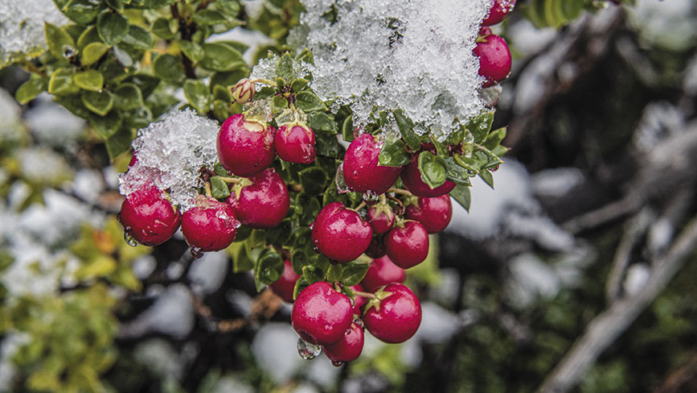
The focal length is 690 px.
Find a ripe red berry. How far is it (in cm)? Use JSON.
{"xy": [245, 146], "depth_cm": 11.1}
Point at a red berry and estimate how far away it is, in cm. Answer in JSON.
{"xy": [321, 314], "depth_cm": 11.3}
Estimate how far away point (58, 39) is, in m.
0.144
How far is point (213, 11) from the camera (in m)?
0.143
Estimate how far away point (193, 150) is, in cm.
12.3
